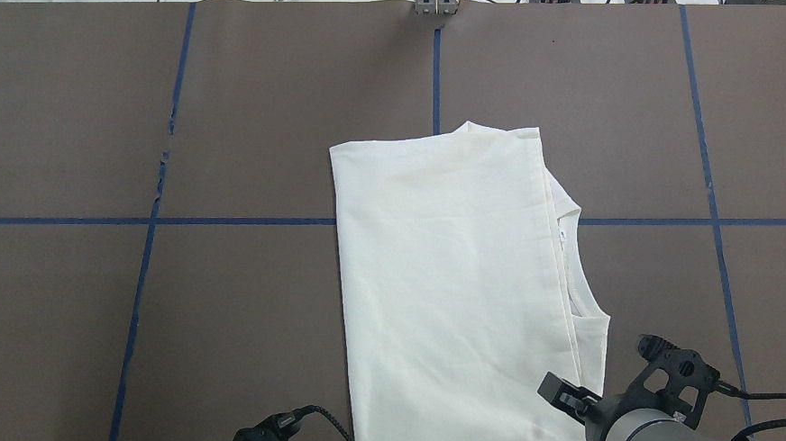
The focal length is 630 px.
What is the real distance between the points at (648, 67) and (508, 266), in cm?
41.7
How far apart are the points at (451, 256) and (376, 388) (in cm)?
20.7
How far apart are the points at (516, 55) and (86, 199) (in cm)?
68.1
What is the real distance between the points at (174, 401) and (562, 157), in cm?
63.3
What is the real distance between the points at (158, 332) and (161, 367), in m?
0.048
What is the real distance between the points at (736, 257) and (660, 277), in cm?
11.8
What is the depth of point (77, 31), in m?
1.021
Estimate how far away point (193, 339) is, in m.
0.832
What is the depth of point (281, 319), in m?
0.850
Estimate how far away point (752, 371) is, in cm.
82.4
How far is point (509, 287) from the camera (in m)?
0.857
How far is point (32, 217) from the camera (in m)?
0.893
